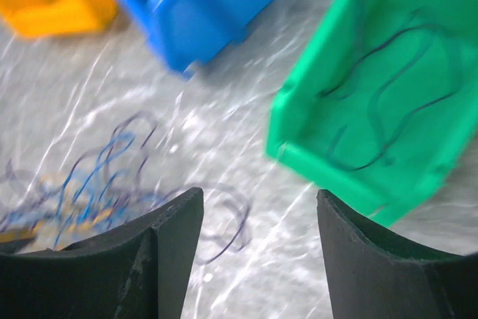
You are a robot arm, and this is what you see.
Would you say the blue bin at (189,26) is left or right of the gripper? left
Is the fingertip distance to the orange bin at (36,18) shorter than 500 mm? yep
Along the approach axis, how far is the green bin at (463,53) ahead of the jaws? 143 mm
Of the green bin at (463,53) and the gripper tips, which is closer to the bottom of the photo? the gripper tips
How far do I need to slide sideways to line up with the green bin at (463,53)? right: 169 mm
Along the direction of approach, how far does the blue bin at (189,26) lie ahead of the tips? 147 mm
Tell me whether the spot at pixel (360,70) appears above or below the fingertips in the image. above
